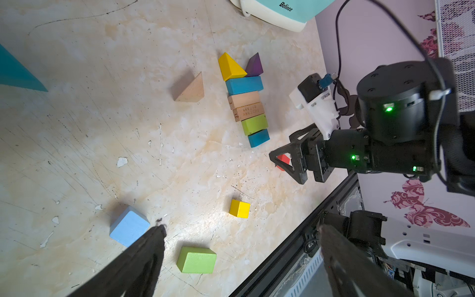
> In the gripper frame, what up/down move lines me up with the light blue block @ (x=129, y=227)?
down by 3.2 inches
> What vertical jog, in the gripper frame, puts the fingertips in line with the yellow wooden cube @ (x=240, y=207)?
down by 5.6 inches
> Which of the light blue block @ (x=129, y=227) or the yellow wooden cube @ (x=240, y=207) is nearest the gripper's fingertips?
light blue block
